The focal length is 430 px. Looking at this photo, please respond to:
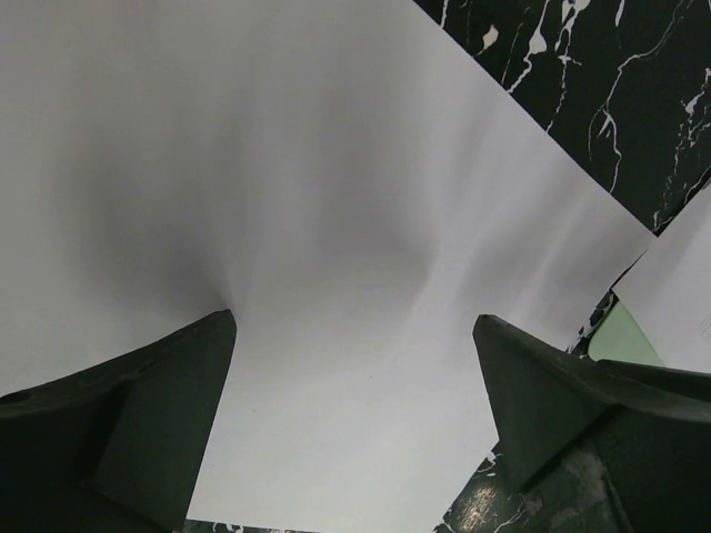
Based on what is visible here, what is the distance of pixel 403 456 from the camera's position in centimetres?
21.4

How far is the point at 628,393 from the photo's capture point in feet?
0.269

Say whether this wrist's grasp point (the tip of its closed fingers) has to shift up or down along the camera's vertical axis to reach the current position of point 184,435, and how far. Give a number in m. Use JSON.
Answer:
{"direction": "down", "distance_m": 0.023}

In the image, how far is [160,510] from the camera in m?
0.097

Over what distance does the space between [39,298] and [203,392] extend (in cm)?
5.6

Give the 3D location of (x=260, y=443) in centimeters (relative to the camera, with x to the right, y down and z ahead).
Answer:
(-4.0, 7.1, 17.7)

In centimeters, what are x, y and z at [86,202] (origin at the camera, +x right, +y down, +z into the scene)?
(-7.7, -1.9, 12.2)

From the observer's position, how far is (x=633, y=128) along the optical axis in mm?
189

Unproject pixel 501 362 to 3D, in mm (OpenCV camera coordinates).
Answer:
(41, 26, 123)

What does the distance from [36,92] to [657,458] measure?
0.151 metres

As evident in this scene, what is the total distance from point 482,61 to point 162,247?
12.4 cm

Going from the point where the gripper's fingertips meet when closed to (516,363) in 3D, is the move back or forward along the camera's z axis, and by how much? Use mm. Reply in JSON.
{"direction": "back", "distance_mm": 36}

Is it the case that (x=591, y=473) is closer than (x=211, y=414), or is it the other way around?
(x=591, y=473)

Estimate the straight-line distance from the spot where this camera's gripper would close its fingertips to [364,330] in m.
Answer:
0.027

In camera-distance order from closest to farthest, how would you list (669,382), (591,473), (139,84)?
(591,473) → (139,84) → (669,382)

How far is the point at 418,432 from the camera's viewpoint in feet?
0.691

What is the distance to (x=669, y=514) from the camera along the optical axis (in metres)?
0.064

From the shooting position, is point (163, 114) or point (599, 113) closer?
point (163, 114)

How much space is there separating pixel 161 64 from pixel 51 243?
5.9cm

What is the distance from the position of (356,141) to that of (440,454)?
0.165 m

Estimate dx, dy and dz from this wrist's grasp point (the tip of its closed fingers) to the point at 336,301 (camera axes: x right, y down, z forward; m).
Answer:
(-0.006, -0.008, 0.016)

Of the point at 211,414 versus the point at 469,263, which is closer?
the point at 211,414

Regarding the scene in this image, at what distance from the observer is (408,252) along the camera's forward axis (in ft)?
0.554

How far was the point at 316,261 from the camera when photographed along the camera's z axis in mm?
155

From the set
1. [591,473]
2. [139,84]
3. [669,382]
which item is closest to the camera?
[591,473]

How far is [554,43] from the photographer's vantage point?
0.159 m
